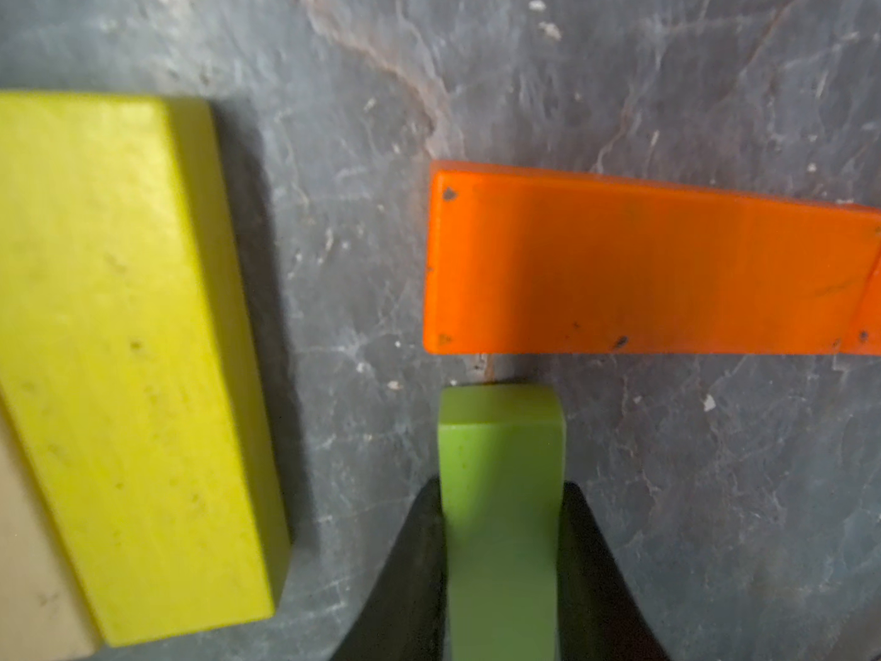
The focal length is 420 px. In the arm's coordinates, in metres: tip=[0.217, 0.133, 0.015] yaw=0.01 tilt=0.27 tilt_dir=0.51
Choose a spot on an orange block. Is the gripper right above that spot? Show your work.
Orange block: at (569, 262)
Where the gripper would land: (505, 519)
Error right in the image ≈ 0.010 m
Error up in the image ≈ 0.058 m
Image right, in the arm's axes = (cos(yaw), sin(yaw)) = (cos(0.01), sin(0.01)) = (1.000, 0.010)
Image up, in the arm's axes = (-sin(yaw), cos(yaw)) = (-0.010, 1.000)
Move = error right × image right + error up × image up = 0.010 × (1.000, 0.010) + 0.058 × (-0.010, 1.000) = (0.009, 0.058) m
Goal = tip + move = (0.217, 0.133) + (0.009, 0.058) = (0.226, 0.191) m
Distance to move = √(0.009² + 0.058²) = 0.059 m
Lined up (within 0.02 m)? 0.059 ≥ 0.02, so no
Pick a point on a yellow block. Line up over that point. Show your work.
Yellow block: at (73, 201)
Where the gripper would land: (505, 519)
Error right in the image ≈ -0.059 m
Error up in the image ≈ 0.070 m
Image right, in the arm's axes = (cos(yaw), sin(yaw)) = (cos(0.01), sin(0.01)) = (1.000, 0.010)
Image up, in the arm's axes = (-sin(yaw), cos(yaw)) = (-0.010, 1.000)
Move = error right × image right + error up × image up = -0.059 × (1.000, 0.010) + 0.070 × (-0.010, 1.000) = (-0.060, 0.069) m
Goal = tip + move = (0.217, 0.133) + (-0.060, 0.069) = (0.157, 0.202) m
Distance to move = √((-0.060)² + 0.069²) = 0.091 m
Lined up to begin with (within 0.02 m)? 0.091 ≥ 0.02, so no
